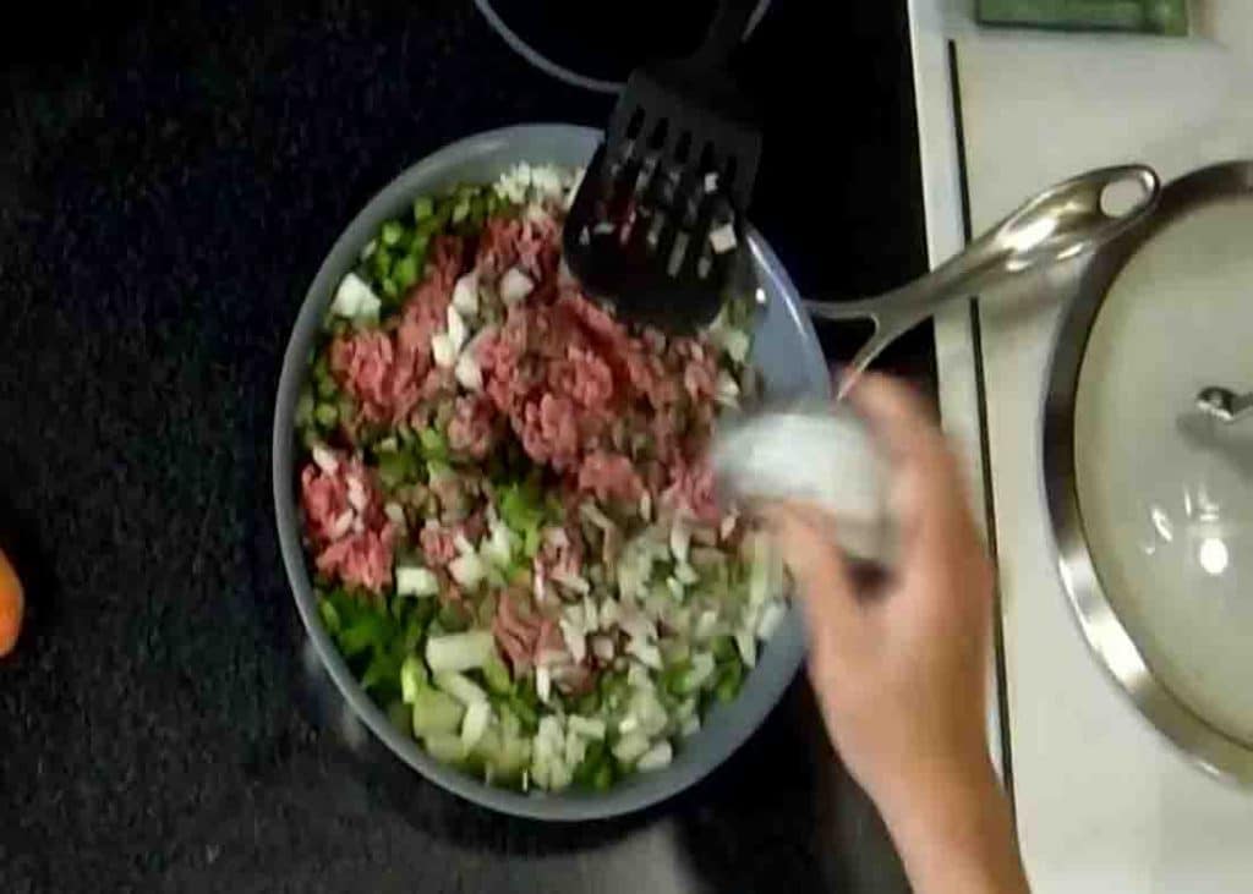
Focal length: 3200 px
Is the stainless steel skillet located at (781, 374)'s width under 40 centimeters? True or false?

true

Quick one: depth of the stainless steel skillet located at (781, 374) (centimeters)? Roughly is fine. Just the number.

150

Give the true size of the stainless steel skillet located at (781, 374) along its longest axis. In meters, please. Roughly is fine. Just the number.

0.43

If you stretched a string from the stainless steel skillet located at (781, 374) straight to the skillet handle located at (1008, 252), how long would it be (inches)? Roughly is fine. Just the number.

5

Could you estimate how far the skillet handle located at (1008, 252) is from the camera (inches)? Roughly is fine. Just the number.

57

